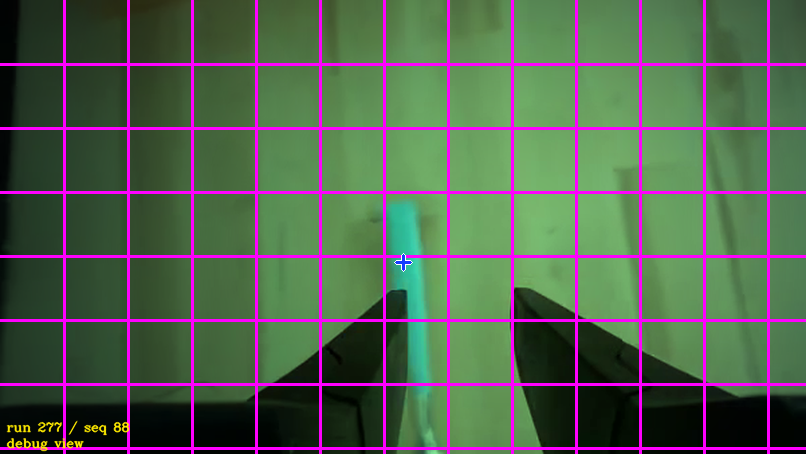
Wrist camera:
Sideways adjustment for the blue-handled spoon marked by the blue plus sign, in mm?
25 mm left

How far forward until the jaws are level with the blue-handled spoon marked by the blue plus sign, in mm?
107 mm

